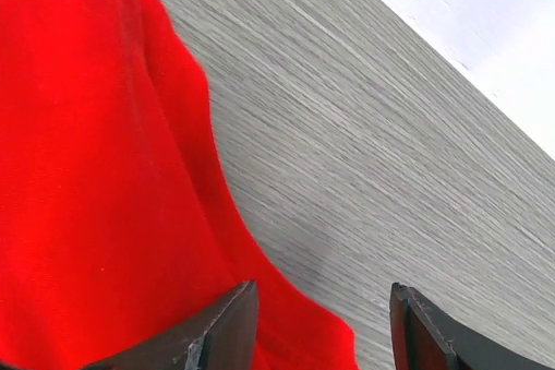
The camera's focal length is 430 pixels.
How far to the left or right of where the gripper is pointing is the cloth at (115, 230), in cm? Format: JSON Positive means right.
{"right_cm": -6.4}
